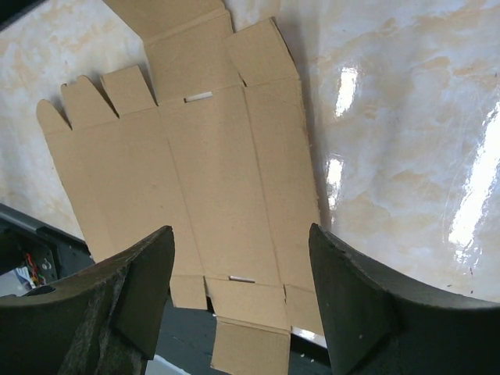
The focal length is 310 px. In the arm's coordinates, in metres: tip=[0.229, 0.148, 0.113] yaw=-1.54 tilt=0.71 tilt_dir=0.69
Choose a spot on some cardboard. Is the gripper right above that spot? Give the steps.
Cardboard: pixel (208, 162)
Spot straight below the gripper: (306, 178)
Offset right in the picture: about -0.091 m
Offset up in the picture: about 0.002 m
Picture right, in the arm's axes = (cos(yaw), sin(yaw)) = (cos(-1.54), sin(-1.54)) = (0.031, -1.000)
Picture up, in the arm's axes = (-sin(yaw), cos(yaw)) = (1.000, 0.031)
Move = offset right * picture right + offset up * picture up = -0.091 * (0.031, -1.000) + 0.002 * (1.000, 0.031) = (-0.001, 0.091) m
New position = tip + move = (0.229, 0.148) + (-0.001, 0.091) = (0.228, 0.239) m
Length of the move = sqrt((-0.001)^2 + 0.091^2) = 0.091 m
Lined up (within 0.02 m)? 0.091 >= 0.02, so no
